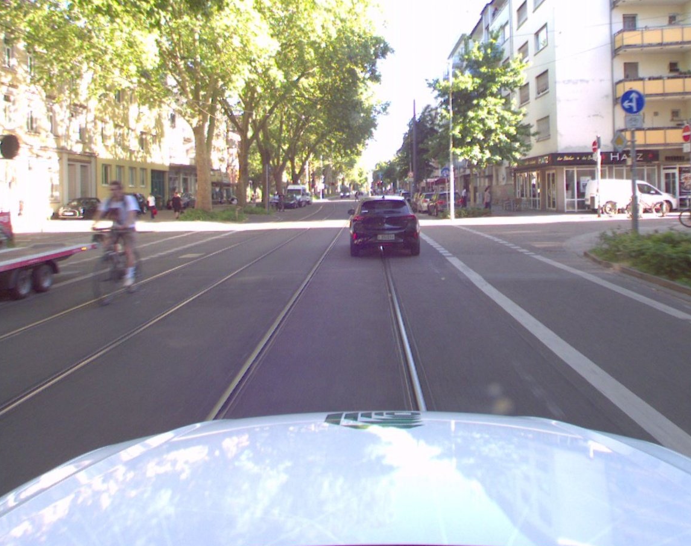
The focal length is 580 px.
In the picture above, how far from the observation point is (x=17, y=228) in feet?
45.2

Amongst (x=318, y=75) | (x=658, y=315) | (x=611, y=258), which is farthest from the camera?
(x=318, y=75)

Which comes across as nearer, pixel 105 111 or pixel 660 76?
pixel 660 76

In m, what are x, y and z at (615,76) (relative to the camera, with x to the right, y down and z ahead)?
(15.49, -11.00, 31.64)

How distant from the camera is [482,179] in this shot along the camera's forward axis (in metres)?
54.7

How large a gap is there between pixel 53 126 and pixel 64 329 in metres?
37.6

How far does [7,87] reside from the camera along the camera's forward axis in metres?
34.0

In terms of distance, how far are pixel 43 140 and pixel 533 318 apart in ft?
128

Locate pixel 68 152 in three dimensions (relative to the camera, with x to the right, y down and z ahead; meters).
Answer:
(-19.12, -8.35, 40.46)

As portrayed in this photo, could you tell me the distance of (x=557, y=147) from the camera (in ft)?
107

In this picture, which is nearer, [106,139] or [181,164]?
[106,139]

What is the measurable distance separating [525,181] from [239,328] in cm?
3603

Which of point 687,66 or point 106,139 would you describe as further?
point 106,139

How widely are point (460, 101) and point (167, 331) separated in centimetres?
2806

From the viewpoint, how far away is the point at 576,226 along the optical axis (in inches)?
883

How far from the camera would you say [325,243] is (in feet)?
58.6

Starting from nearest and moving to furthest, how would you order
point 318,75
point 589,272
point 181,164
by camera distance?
point 589,272, point 318,75, point 181,164

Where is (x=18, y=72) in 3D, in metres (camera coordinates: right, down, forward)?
(-19.80, -12.09, 34.86)

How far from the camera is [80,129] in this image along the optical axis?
140ft

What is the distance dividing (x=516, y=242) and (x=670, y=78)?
20879mm

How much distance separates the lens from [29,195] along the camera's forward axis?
37.3m

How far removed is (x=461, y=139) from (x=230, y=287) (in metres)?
24.7

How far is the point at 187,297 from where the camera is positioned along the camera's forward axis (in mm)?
9177
